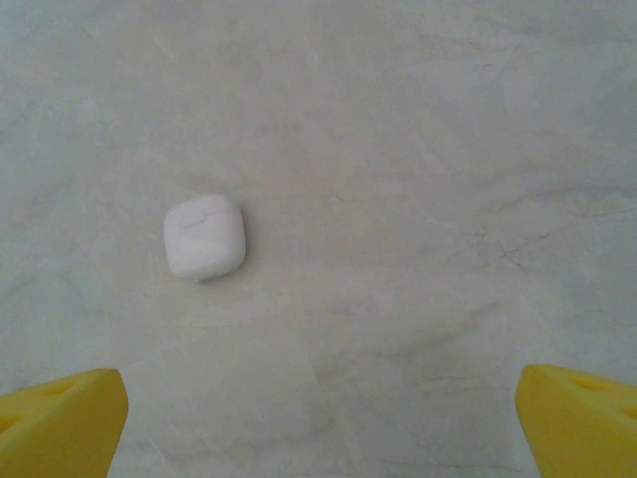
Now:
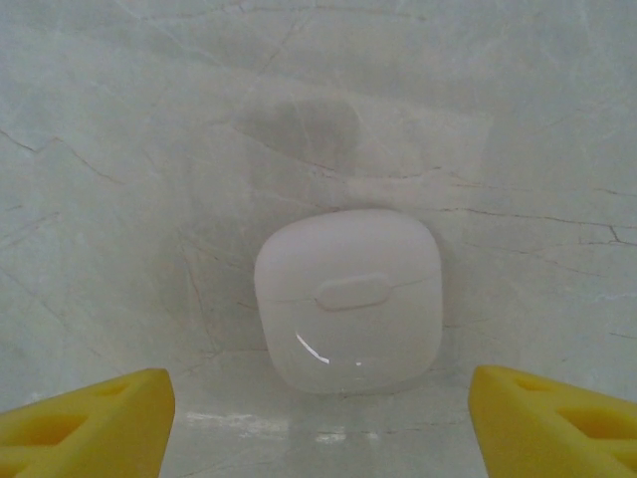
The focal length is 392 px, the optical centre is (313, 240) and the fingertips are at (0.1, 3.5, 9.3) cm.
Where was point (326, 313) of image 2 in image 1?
[182, 229]
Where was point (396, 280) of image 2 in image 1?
[208, 211]
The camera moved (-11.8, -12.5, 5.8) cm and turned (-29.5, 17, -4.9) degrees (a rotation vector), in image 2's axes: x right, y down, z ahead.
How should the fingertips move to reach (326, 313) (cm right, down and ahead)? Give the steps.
In image 1: (182, 229)
Lens distortion: small
Corrected for the turn = (182, 229) rotated by (29.5, -17, 4.9) degrees = (-1, -47)
Shift in y = -47 - 313 = -360 px
Pixels from centre = -47 - 240 = -287 px
Depth = (focal length * move down - pixels from centre * move ahead) / shift = (392 * (-12.5) - (-287) * 5.8) / (-360) = (-4900 - (-1664.6)) / (-360) = -3235.4 / (-360) = 9.0 cm
Right of the camera = (x - centre x) * depth / focal length = (326 - 313) * 9.0 / 392 = 0.3 cm
Down from the camera = (y - centre y) * depth / focal length = (313 - 240) * 9.0 / 392 = 1.7 cm
Offset = (right, down, depth) - fingertips = (0.3, 1.7, 9.0) - (0.1, 3.5, 9.3) = (0.2, -1.8, -0.3) cm
Is that point where the fingertips would close? maybe
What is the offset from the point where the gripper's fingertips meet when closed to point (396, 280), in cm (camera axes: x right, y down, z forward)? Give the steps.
In image 1: (208, 211)
Lens distortion: small
Corrected for the turn = (208, 211) rotated by (29.5, -17, 4.9) degrees = (37, -69)
Shift in x = 37 - 396 = -359 px
Pixels from centre = 37 - 313 = -276 px
Depth = (focal length * move right - pixels from centre * move ahead) / shift = (392 * (-11.8) - (-276) * 5.8) / (-359) = (-4625.6 - (-1600.8)) / (-359) = -3024.8 / (-359) = 8.4 cm
Right of the camera = (x - centre x) * depth / focal length = (396 - 313) * 8.4 / 392 = 1.8 cm
Down from the camera = (y - centre y) * depth / focal length = (280 - 240) * 8.4 / 392 = 0.9 cm
Offset = (right, down, depth) - fingertips = (1.8, 0.9, 8.4) - (0.1, 3.5, 9.3) = (1.7, -2.6, -0.9) cm
Is that point where the fingertips would close? no
